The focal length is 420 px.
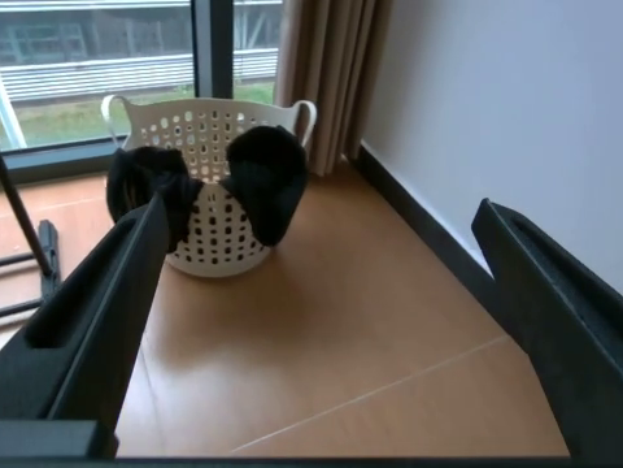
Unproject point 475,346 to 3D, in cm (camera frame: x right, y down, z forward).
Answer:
(35.5, 24.4, 92.4)

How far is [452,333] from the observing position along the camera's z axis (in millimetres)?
944

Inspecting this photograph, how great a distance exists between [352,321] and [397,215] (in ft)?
1.27

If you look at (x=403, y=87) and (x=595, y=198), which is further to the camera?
(x=403, y=87)

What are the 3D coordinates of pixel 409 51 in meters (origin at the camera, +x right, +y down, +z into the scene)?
(0.242, -0.453, 1.050)

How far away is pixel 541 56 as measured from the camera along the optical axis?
0.77 m

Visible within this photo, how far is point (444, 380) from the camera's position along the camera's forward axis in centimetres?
86.4

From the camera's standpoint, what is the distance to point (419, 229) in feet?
3.71

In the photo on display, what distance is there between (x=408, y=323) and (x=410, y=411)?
199 mm

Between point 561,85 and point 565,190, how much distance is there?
0.19m

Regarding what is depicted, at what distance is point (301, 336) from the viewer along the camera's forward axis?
0.88 meters

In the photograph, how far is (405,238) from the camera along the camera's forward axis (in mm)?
1135

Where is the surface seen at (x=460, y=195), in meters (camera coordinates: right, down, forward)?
(0.352, -0.091, 1.014)

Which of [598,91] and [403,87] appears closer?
[598,91]

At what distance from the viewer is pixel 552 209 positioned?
32.38 inches

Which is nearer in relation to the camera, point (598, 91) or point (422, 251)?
point (598, 91)

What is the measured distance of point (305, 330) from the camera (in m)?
0.89

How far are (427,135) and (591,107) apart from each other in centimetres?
38.8

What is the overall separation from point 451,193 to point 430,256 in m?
0.17

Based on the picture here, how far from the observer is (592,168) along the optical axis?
73.6cm

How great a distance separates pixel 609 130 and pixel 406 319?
0.52m
